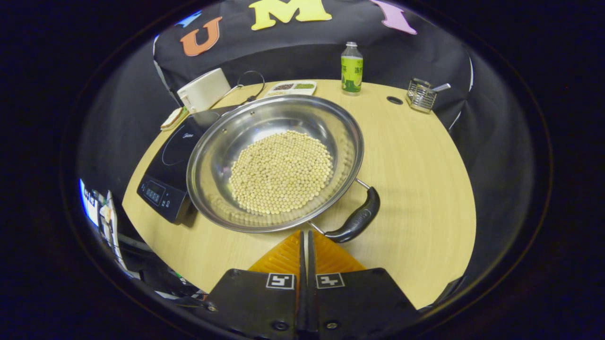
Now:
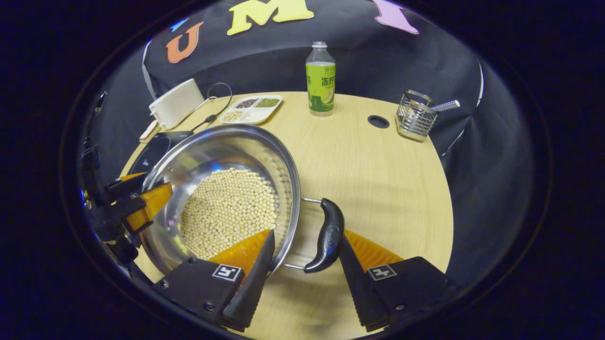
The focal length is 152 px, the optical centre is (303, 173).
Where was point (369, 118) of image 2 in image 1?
[387, 98]
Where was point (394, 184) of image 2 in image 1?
[417, 137]
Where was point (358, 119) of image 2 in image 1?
[380, 98]
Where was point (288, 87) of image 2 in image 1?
[313, 76]
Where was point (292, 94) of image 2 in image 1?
[320, 81]
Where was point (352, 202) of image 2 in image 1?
[394, 146]
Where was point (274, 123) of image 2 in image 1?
hidden
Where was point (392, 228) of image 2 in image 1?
[424, 163]
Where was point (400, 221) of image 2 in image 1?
[427, 159]
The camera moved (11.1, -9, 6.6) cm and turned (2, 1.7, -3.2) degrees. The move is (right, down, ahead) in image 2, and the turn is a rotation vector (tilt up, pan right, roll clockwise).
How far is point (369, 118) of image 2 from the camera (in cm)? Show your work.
In image 1: (387, 98)
Lens distortion: too large to triangulate
Estimated depth ≈ 33.2 cm
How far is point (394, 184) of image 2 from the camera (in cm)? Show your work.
In image 1: (417, 137)
Lens distortion: too large to triangulate
Estimated depth ≈ 21.9 cm
